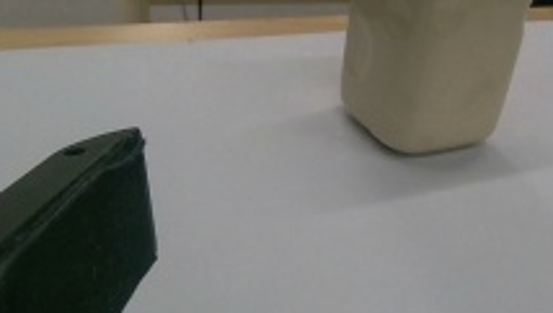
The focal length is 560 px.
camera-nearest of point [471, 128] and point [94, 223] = point [94, 223]
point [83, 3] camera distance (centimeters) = 269
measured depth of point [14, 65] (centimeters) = 40
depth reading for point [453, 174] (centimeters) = 30
